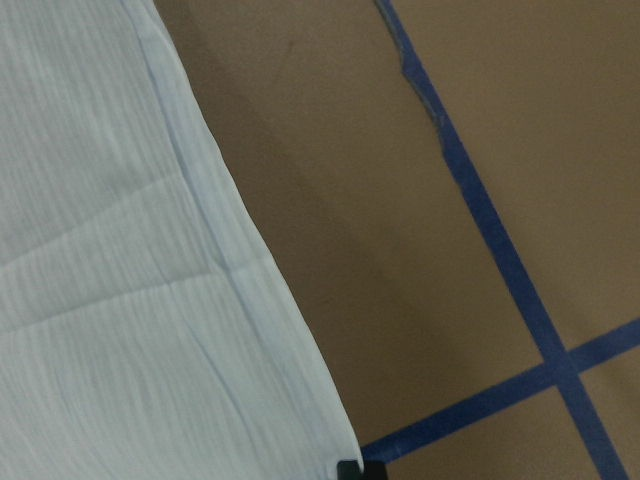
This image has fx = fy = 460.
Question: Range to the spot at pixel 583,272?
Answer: Along the camera's viewing axis, the spot at pixel 583,272 is 18.7 cm out.

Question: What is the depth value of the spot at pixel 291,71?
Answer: The spot at pixel 291,71 appears at a camera distance of 20.0 cm.

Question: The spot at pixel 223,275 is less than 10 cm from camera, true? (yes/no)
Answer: no

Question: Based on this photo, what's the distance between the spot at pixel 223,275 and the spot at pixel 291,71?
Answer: The direct distance between the spot at pixel 223,275 and the spot at pixel 291,71 works out to 9.2 cm.

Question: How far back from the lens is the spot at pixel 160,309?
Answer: The scene depth at the spot at pixel 160,309 is 19.1 cm.

